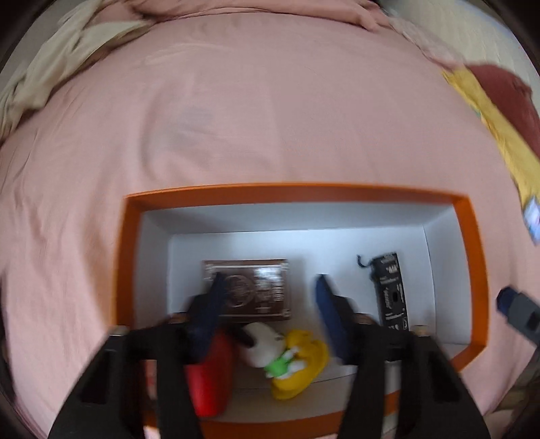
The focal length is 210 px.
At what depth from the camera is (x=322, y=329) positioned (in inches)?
5.28

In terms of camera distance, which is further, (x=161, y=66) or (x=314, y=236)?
(x=161, y=66)

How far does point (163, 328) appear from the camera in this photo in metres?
0.070

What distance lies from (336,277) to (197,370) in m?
0.115

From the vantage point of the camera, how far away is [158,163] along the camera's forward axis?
17.4cm

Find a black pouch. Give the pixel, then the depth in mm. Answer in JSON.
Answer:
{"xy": [391, 290], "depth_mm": 130}

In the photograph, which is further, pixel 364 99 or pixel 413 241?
pixel 364 99

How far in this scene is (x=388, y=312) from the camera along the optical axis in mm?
126

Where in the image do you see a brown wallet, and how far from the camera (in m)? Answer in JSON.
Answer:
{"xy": [249, 290], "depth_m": 0.125}

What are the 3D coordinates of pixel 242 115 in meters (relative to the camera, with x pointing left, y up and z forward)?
(0.029, 0.119, 0.201)

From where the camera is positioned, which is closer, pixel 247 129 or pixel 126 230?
pixel 126 230

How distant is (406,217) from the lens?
143mm

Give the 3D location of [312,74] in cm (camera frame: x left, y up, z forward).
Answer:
(-6.5, 22.8, 24.6)

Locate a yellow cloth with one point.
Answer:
(499, 135)

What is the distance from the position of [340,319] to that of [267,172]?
0.135m

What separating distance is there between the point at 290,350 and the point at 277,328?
0.025m

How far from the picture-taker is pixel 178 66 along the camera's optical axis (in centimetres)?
24.7

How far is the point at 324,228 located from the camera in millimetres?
157

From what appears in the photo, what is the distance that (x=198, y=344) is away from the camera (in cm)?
7.0

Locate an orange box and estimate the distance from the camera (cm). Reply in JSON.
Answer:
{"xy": [293, 192], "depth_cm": 11.0}

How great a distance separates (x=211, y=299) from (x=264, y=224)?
0.228ft
